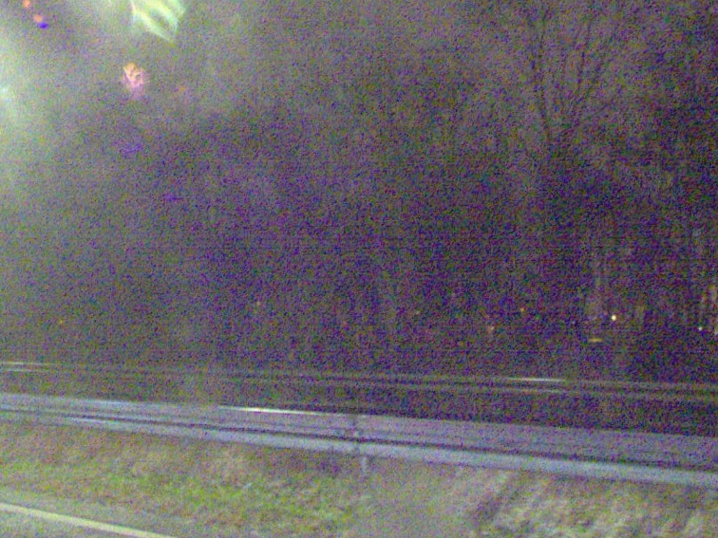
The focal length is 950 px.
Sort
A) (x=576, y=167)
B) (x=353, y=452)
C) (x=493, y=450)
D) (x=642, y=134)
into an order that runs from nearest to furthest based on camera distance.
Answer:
(x=493, y=450) < (x=353, y=452) < (x=576, y=167) < (x=642, y=134)

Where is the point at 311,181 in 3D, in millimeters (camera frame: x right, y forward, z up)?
(-1292, 25038, 2225)

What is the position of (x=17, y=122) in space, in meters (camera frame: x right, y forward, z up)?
(-14.06, 37.97, 5.86)

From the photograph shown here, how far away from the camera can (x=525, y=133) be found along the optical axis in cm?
4302

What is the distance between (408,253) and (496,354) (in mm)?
4070

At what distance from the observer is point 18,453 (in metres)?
9.26

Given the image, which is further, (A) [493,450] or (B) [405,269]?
(B) [405,269]

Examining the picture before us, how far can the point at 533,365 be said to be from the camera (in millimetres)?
25130

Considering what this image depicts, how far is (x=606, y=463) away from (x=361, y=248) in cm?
1780

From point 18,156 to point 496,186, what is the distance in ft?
71.9

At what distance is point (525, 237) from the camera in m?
39.7

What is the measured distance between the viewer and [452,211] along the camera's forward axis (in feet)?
83.7

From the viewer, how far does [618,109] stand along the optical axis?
149ft

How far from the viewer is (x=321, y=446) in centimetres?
732

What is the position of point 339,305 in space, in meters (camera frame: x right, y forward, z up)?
(-0.53, 24.52, -0.90)

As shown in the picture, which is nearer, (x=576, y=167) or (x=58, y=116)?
(x=58, y=116)

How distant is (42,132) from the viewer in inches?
1511

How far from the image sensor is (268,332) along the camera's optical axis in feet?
89.5

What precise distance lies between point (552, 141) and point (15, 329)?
2372cm

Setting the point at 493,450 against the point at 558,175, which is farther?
the point at 558,175

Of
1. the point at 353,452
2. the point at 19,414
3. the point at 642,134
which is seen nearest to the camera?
the point at 353,452

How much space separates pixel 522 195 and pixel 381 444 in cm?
4405

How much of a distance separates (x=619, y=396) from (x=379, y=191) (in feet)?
30.1
